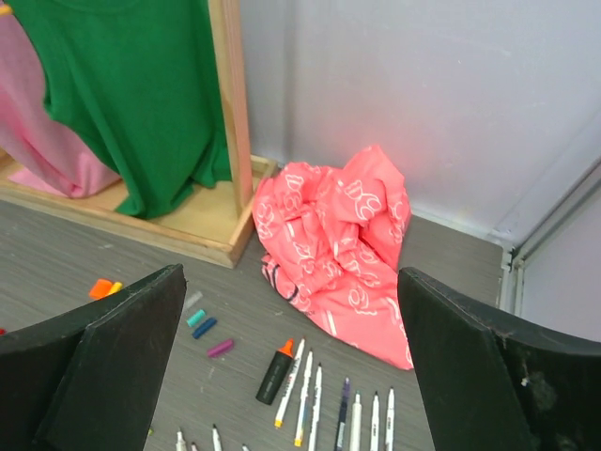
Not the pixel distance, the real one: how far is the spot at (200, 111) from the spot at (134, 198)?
~0.187 m.
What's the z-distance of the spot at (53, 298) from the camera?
~0.605 m.
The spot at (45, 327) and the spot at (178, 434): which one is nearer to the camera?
The spot at (45, 327).
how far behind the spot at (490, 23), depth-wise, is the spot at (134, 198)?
~0.124 m.
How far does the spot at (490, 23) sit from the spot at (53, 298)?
~0.774 m.
